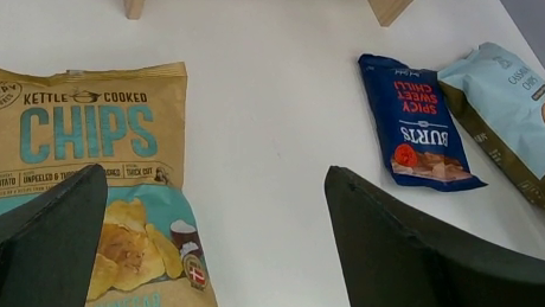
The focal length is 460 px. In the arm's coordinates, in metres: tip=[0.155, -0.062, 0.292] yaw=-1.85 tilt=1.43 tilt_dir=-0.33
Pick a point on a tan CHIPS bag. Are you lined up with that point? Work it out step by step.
Tan CHIPS bag: pixel (36, 128)
Spot straight below the gripper: (123, 302)
Offset right in the image ≈ -0.086 m
Offset up in the image ≈ 0.129 m
Image right, in the arm's axes = (cos(yaw), sin(yaw)) = (cos(-1.85), sin(-1.85)) = (-0.276, -0.961)
Image up, in the arm's axes = (-sin(yaw), cos(yaw)) = (0.961, -0.276)
Move = offset right × image right + offset up × image up = -0.086 × (-0.276, -0.961) + 0.129 × (0.961, -0.276) = (0.148, 0.047) m
New position = tip + move = (0.155, -0.062) + (0.148, 0.047) = (0.303, -0.015) m
Length of the move = √(0.148² + 0.047²) = 0.155 m
Lined up (within 0.02 m)? 0.155 ≥ 0.02, so no
